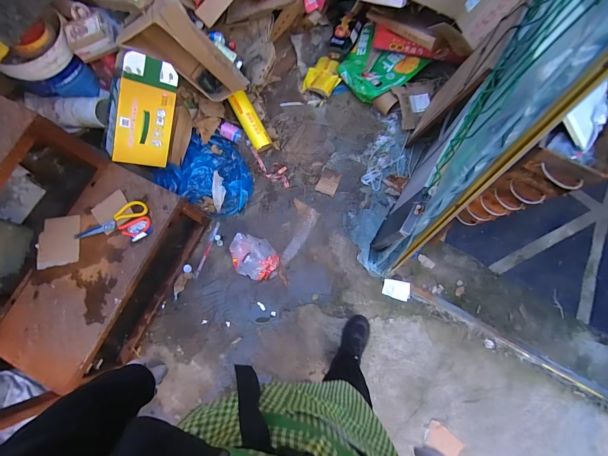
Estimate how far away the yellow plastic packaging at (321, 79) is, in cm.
145.0
